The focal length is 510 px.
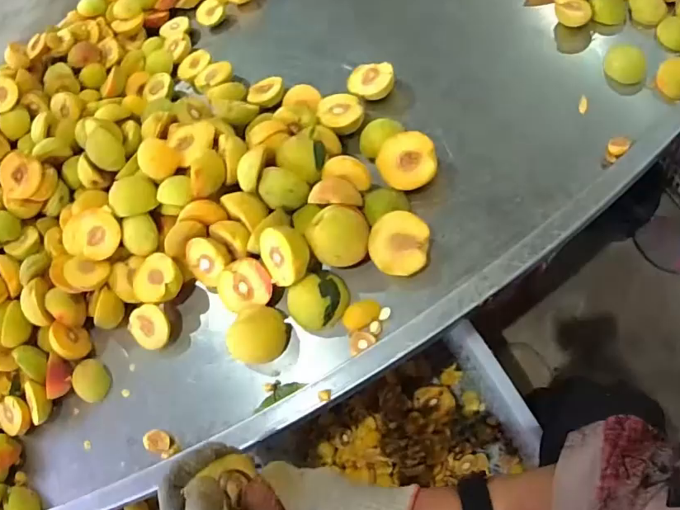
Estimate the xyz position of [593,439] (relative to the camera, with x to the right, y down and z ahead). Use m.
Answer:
(0.190, 0.142, 0.328)

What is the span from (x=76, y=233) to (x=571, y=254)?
776 mm

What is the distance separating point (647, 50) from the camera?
556 millimetres

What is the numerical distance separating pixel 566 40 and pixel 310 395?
0.557 meters

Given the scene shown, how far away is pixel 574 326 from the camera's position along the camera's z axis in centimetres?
81.3

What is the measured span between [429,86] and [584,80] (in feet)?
0.683

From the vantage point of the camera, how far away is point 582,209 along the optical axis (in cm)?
45.9

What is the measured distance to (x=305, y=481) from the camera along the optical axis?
352 millimetres

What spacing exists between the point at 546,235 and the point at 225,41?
2.087 feet

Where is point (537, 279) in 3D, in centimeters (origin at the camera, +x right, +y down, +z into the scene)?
(34.0, 5.0, 82.7)

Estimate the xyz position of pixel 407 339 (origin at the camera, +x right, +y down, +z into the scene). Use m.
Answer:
(0.061, 0.077, 0.453)

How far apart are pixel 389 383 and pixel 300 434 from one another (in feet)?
0.575

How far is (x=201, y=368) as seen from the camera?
56.5 centimetres

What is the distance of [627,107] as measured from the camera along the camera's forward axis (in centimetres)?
53.6

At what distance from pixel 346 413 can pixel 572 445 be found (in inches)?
21.37

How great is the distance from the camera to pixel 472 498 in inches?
12.64

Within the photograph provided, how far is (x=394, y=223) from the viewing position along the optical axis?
52.8 centimetres

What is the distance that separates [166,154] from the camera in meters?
0.601

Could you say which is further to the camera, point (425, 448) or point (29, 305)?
point (425, 448)
